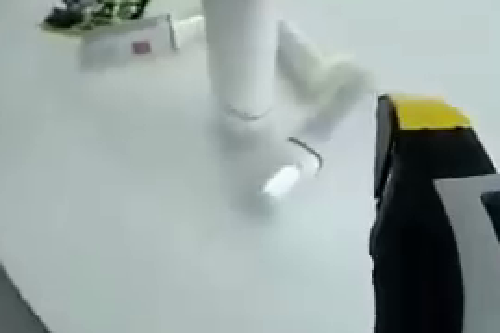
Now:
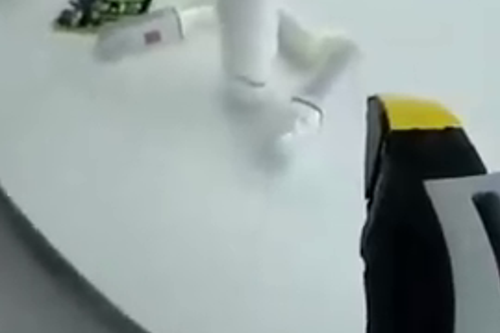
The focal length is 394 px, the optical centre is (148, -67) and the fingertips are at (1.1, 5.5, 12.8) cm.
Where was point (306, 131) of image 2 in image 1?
[302, 178]
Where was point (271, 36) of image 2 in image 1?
[268, 61]
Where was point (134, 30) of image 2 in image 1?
[122, 38]
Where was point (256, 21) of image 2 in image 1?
[250, 44]
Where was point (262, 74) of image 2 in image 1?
[256, 107]
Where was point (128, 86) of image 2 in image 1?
[112, 101]
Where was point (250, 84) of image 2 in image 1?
[242, 117]
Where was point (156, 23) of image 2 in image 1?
[147, 32]
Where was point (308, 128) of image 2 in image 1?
[304, 175]
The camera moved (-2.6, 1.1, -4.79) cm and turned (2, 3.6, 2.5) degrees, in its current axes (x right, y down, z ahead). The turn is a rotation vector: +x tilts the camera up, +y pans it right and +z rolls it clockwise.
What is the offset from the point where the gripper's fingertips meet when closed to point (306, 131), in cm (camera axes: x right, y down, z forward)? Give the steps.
Same point in image 1: (302, 178)
Lens distortion: too large to triangulate
Estimated depth ≈ 26.1 cm
Right of the camera ≈ 12.3 cm
Down from the camera ≈ 15.5 cm
Offset = (right, down, depth) - fingertips = (12.3, 15.5, 26.1) - (1.1, 5.5, 12.8) = (11.2, 10.0, 13.3) cm
Between the fingers? no
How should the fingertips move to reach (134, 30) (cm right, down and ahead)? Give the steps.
Same point in image 1: (122, 38)
Lens distortion: small
Without the rotation = (122, 38) rotated by (-2, -3.6, -2.5) degrees = (102, 55)
Shift in x = 102 - 134 = -32 px
Pixels from centre = 102 - 148 = -46 px
Depth = (focal length · move right - pixels from centre · move ahead) / shift = (394 · (-2.6) - (-46) · (-4.79)) / (-32) = (-1024.4 - 220.34) / (-32) = -1244.74 / (-32) = 38.9 cm
Right of the camera ≈ -1.4 cm
Down from the camera ≈ 9.8 cm
Offset = (right, down, depth) - fingertips = (-1.4, 9.8, 38.9) - (1.1, 5.5, 12.8) = (-2.5, 4.3, 26.1) cm
Between the fingers? no
